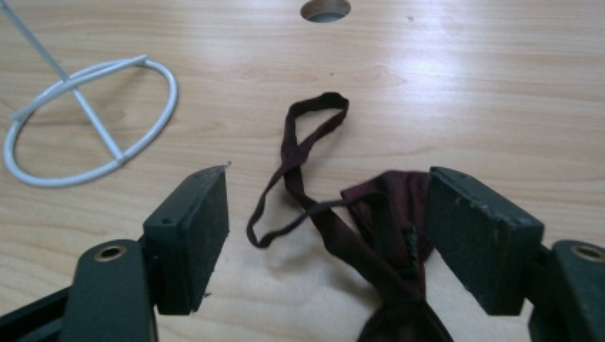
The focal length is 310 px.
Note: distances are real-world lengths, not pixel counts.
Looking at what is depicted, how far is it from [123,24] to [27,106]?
13.9 centimetres

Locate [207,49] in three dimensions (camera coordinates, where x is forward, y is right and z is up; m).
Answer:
(0.285, -0.086, 0.113)

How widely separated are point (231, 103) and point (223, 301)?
14.5cm

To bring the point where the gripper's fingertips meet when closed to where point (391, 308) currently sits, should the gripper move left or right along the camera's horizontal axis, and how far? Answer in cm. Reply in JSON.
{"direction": "right", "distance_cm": 2.9}

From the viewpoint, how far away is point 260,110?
0.230 meters

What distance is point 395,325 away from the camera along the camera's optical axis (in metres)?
0.124

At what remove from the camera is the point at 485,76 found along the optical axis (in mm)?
222

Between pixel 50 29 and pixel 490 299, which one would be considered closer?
pixel 490 299

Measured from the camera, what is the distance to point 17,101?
27.1 cm

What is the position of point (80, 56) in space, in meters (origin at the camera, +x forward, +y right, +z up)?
(0.303, -0.217, 0.114)

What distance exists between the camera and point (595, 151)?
177 millimetres

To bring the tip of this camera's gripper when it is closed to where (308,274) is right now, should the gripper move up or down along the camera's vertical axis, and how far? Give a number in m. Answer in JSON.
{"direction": "down", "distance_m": 0.044}

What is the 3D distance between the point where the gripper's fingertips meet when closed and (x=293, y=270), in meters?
0.065

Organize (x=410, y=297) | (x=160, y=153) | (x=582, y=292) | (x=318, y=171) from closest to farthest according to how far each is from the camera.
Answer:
(x=582, y=292), (x=410, y=297), (x=318, y=171), (x=160, y=153)

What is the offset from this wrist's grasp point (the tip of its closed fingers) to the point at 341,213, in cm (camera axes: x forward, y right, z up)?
(6.5, 1.4, -1.5)

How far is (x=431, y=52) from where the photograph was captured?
0.245 metres

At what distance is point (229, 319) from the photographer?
14.9 centimetres

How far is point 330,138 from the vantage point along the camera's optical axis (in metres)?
0.207

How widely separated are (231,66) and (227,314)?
0.199 m

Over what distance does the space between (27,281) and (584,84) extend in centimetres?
36.6

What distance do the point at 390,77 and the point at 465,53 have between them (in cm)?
6.4

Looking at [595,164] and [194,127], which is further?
[194,127]

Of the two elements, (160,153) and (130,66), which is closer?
(160,153)

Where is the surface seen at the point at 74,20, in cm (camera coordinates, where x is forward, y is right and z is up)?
(35.2, -25.9, 17.3)

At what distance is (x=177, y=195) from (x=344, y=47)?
0.222m

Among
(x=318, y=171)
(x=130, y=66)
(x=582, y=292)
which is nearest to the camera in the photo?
(x=582, y=292)

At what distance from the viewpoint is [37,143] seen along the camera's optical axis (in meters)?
0.236
